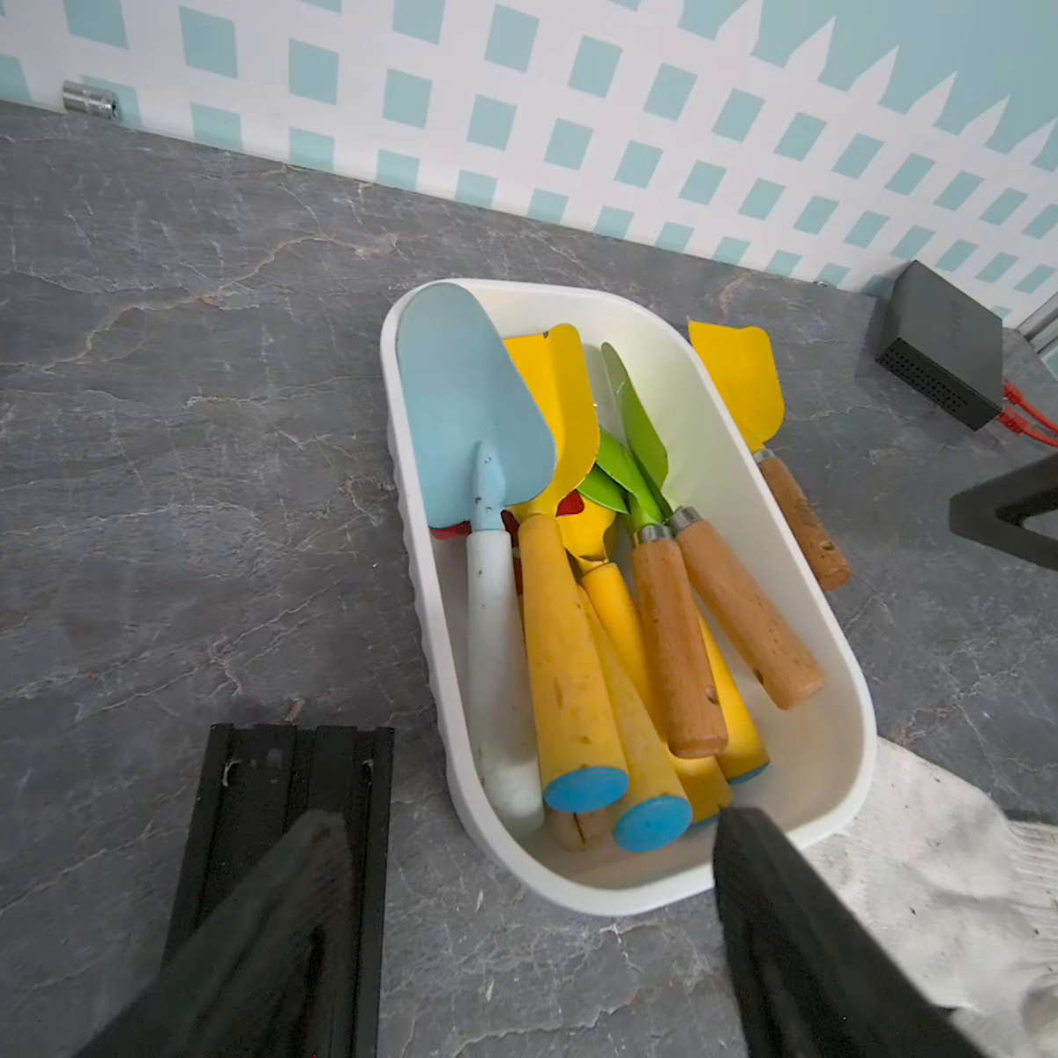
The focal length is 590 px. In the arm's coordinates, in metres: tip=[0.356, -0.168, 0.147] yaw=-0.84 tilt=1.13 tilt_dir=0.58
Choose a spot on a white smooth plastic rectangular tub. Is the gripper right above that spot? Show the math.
White smooth plastic rectangular tub: at (810, 791)
Going straight down, the gripper lands at: (401, 914)
Error right in the image: about 0.135 m
Error up in the image: about 0.035 m
Image right, in the arm's axes = (cos(yaw), sin(yaw)) = (cos(-0.84), sin(-0.84)) = (0.667, -0.745)
Image up, in the arm's axes = (-sin(yaw), cos(yaw)) = (0.745, 0.667)
Move = error right * image right + error up * image up = 0.135 * (0.667, -0.745) + 0.035 * (0.745, 0.667) = (0.116, -0.077) m
New position = tip + move = (0.356, -0.168) + (0.116, -0.077) = (0.472, -0.245) m
Distance to move = sqrt(0.116^2 + (-0.077)^2) = 0.139 m
Lined up (within 0.02 m)? 0.139 >= 0.02, so no
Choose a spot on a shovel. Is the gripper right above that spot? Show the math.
Shovel: at (734, 350)
Going straight down, the gripper lands at: (401, 914)
Error right in the image: about 0.185 m
Error up in the image: about 0.307 m
Image right, in the arm's axes = (cos(yaw), sin(yaw)) = (cos(-0.84), sin(-0.84)) = (0.667, -0.745)
Image up, in the arm's axes = (-sin(yaw), cos(yaw)) = (0.745, 0.667)
Move = error right * image right + error up * image up = 0.185 * (0.667, -0.745) + 0.307 * (0.745, 0.667) = (0.352, 0.067) m
New position = tip + move = (0.356, -0.168) + (0.352, 0.067) = (0.708, -0.101) m
Distance to move = sqrt(0.352^2 + 0.067^2) = 0.358 m
Lined up (within 0.02 m)? 0.358 >= 0.02, so no
